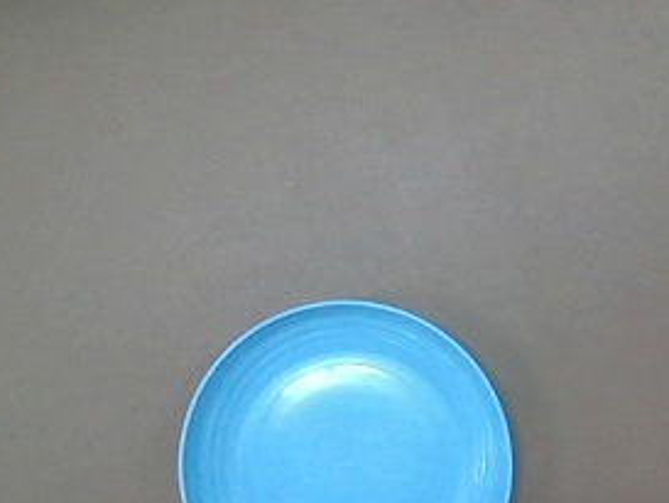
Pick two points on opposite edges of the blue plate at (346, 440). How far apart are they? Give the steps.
Physical size ≈ 19.7 cm
Edge pixels: (180, 467), (510, 467)
Apparent size = 510 - 180 = 330 px
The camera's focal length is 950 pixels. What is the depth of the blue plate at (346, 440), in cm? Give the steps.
Depth = focal length × physical size / apparent size = 950 × 19.7 / 330 = 56.7 cm
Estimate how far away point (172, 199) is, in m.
0.585
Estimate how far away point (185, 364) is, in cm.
58.6
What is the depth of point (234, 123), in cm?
58.4
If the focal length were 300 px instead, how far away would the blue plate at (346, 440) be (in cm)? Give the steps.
Depth = focal length × physical size / apparent size = 300 × 19.7 / 330 = 17.9 cm
